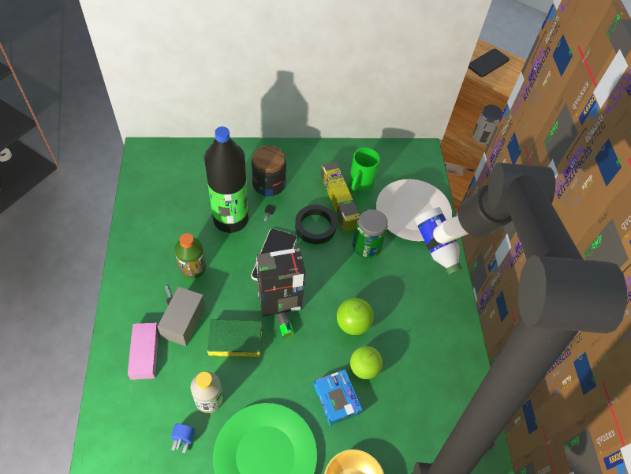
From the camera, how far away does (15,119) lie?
2376mm

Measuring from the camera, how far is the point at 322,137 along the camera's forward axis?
1634mm

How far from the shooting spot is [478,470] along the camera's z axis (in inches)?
46.05

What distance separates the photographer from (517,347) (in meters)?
0.65

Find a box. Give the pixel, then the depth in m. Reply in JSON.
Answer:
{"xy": [340, 196], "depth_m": 1.468}

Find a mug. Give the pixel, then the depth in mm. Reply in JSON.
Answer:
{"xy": [361, 174], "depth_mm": 1485}

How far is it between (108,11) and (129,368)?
76.5 cm

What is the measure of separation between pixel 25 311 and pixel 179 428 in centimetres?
138.5

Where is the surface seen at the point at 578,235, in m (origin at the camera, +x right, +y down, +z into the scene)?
(0.553, -0.002, 1.227)

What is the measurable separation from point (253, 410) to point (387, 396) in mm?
285

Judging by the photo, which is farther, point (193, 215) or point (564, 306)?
point (193, 215)

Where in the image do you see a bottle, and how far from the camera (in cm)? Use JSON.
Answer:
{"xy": [439, 251], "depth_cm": 114.1}

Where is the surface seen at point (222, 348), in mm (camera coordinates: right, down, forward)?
(-198, 238, 1245)

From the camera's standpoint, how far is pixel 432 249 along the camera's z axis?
115.2cm

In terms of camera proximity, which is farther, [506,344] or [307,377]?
[307,377]

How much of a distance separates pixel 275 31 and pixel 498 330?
1.01 metres

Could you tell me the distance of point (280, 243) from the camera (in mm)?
1424

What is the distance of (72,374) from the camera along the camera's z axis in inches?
83.10

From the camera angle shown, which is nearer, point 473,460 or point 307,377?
point 473,460

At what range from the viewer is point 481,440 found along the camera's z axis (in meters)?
0.80
